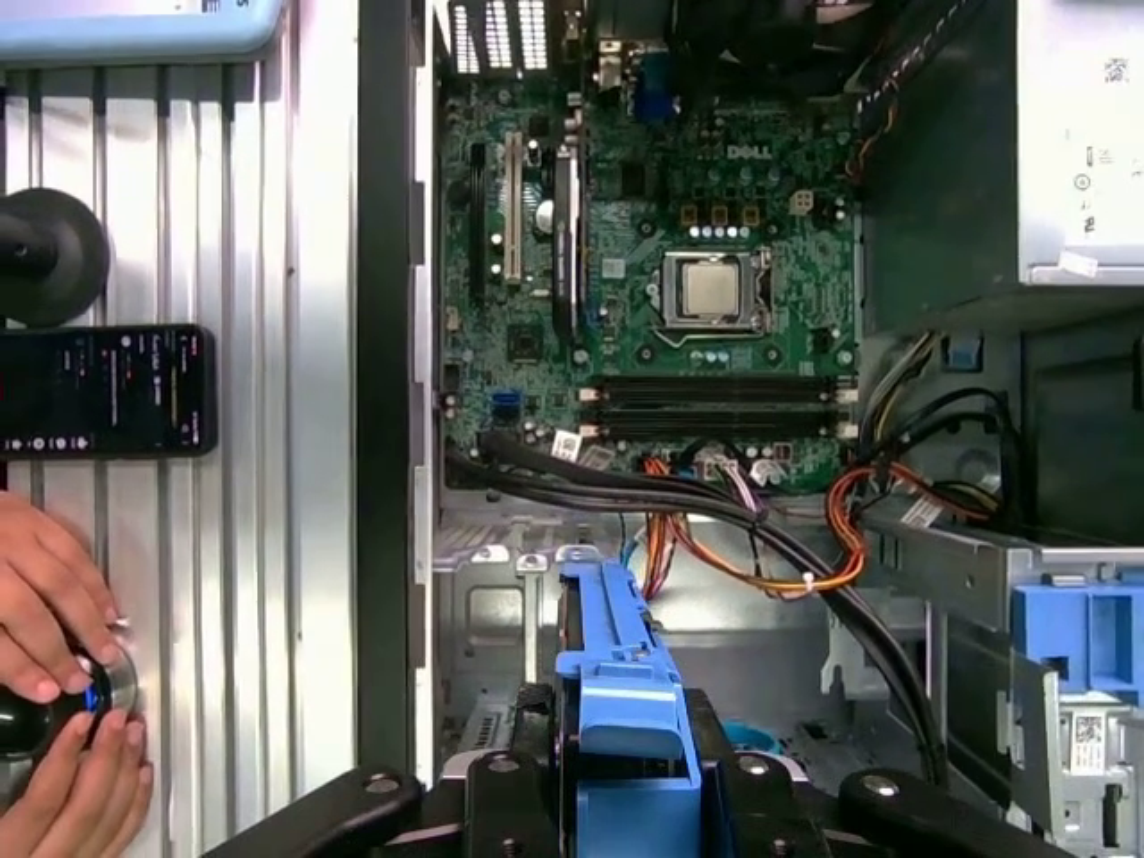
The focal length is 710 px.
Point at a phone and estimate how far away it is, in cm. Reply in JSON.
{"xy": [129, 392], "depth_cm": 41.9}
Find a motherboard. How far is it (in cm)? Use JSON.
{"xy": [649, 263], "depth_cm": 41.8}
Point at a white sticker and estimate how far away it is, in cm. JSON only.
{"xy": [565, 445], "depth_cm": 34.8}
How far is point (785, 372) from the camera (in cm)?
41.9
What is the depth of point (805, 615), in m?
0.435
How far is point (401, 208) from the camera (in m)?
0.260
